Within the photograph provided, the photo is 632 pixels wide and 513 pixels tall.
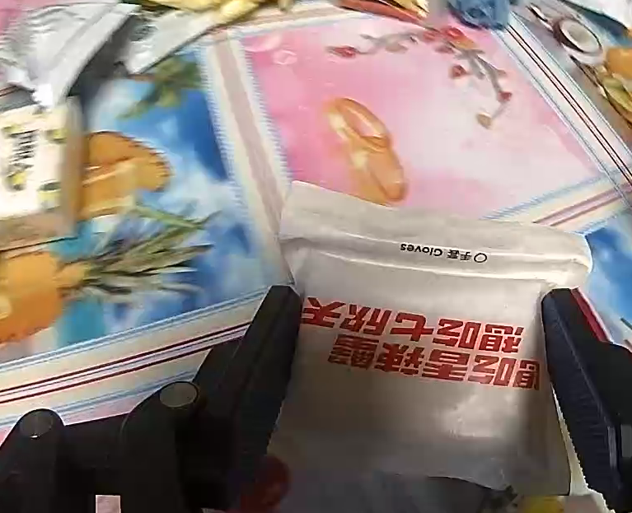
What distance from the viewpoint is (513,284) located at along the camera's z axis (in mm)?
117

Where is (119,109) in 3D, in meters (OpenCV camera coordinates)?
(-0.087, -0.059, 0.203)

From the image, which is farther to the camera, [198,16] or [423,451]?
[198,16]

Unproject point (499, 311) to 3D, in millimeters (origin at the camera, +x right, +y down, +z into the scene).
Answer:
(43, 14, 114)

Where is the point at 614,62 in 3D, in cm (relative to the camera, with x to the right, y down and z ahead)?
(16.2, -10.5, 23.0)

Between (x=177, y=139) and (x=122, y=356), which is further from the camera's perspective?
(x=177, y=139)

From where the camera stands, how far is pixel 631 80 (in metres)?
0.223

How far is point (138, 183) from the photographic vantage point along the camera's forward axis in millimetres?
186

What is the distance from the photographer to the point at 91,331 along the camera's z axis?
0.159m

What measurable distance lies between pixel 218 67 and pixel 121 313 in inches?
4.62

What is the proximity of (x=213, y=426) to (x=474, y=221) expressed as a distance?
0.267ft

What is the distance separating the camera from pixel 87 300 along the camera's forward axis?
0.164 meters

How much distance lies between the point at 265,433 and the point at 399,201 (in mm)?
116

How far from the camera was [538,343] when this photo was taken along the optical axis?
0.368ft

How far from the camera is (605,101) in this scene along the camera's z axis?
214 millimetres

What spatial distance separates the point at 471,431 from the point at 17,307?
0.502ft

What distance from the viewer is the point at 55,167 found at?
161 millimetres

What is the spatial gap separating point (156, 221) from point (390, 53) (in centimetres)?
13.2

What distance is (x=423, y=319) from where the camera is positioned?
11.5 cm

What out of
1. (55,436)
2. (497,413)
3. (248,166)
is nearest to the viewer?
(55,436)

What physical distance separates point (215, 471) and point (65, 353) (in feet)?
0.354

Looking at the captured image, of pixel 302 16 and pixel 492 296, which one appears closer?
pixel 492 296

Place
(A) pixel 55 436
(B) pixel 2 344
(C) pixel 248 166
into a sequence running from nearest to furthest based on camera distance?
(A) pixel 55 436
(B) pixel 2 344
(C) pixel 248 166
